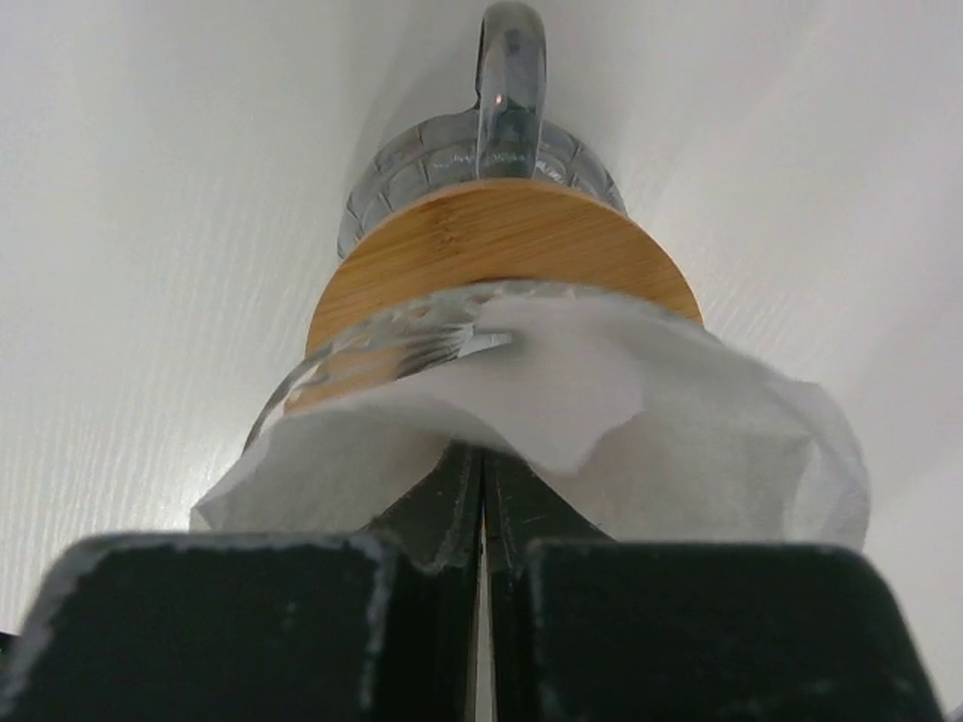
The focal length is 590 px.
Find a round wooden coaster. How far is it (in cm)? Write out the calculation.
Pixel: (467, 233)
Edges: (336, 271), (658, 246)
Size in the image = √((658 - 336)² + (271 - 246)²) = 323 px
Actual size ≈ 7.3 cm
Depth = focal length · actual size / size in the image = 590 · 7.3 / 323 = 13.3 cm
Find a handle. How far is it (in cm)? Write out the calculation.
Pixel: (509, 78)
Edges: (477, 89), (543, 89)
Size in the image = 543 - 477 = 66 px
Actual size ≈ 1.6 cm
Depth = focal length · actual size / size in the image = 590 · 1.6 / 66 = 14.3 cm
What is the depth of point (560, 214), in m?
0.127
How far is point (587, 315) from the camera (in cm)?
12.3
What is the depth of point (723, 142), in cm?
22.1
